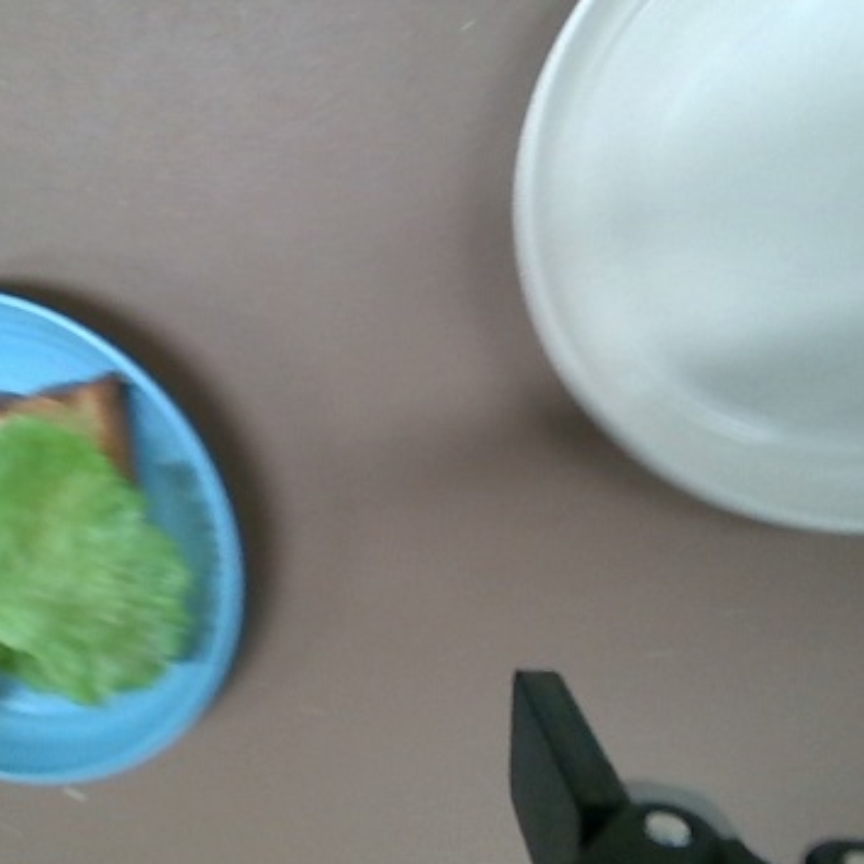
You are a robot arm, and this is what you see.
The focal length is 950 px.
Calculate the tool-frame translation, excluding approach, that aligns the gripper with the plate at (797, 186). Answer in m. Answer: Right by 0.153 metres, then up by 0.094 metres
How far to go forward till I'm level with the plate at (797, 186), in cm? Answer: Approx. 11.7 centimetres
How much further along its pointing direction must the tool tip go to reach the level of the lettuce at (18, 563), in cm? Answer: Approx. 15.1 centimetres
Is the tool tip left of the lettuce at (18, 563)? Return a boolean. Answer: False
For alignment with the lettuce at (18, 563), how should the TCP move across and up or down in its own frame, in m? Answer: Left by 0.085 metres, then down by 0.030 metres
